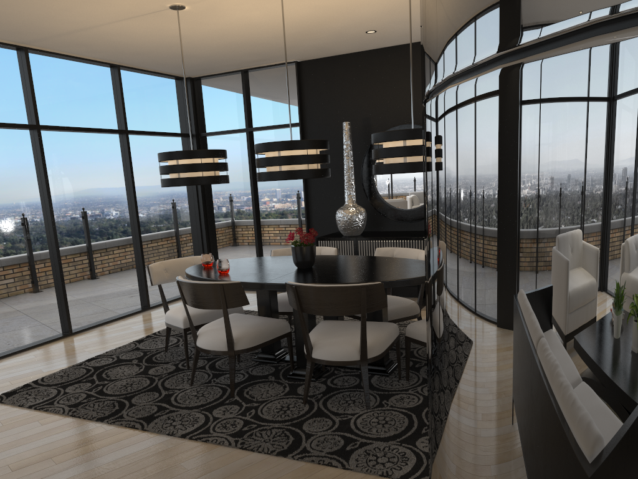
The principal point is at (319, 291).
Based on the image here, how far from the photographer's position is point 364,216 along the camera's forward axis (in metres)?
5.99

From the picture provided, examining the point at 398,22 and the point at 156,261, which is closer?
the point at 398,22

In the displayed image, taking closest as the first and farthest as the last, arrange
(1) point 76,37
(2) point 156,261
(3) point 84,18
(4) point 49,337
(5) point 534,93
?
(5) point 534,93, (3) point 84,18, (1) point 76,37, (4) point 49,337, (2) point 156,261

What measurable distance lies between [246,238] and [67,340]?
2615 mm

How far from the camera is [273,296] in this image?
14.1 ft

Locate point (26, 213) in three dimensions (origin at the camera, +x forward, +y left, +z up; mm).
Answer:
(5129, 2728, 733)

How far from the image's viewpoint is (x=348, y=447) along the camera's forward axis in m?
2.92

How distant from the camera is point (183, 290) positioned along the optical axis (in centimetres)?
374

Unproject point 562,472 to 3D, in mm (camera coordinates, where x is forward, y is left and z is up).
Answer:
(267, -118, -87)

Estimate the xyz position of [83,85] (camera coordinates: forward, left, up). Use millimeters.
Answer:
(5631, 2408, 2118)

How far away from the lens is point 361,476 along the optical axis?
8.75 feet

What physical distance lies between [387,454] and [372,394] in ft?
2.59

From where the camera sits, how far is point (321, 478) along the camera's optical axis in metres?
2.67

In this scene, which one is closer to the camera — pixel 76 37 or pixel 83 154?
pixel 76 37

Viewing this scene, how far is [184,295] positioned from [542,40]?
144 inches

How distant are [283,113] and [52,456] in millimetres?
4765

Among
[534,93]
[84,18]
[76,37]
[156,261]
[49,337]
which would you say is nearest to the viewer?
[534,93]

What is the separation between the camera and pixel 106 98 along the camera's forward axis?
5.89 m

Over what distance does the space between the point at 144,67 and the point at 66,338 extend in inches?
122

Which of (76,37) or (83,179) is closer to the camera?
(76,37)

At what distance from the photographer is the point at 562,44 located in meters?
0.24

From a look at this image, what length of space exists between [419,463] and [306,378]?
1022mm

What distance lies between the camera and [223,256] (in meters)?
7.38
